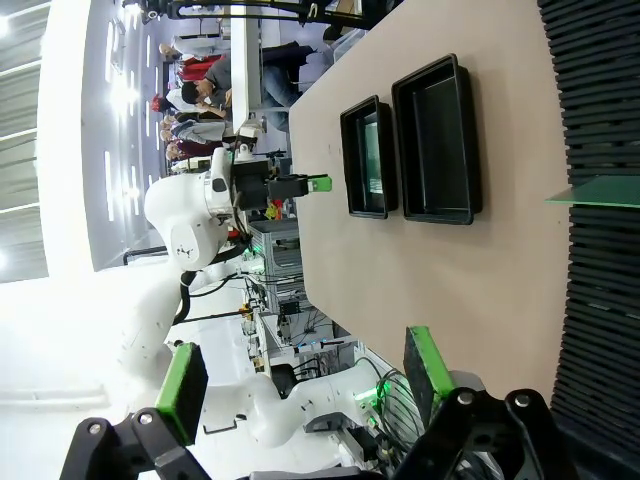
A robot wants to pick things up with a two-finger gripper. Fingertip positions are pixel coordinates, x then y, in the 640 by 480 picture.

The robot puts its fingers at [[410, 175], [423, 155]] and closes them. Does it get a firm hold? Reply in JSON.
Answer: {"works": true}

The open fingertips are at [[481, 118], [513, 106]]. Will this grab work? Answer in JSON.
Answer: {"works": false, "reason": "misses"}

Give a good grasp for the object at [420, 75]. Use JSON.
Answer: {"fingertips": [[424, 230], [427, 198]]}

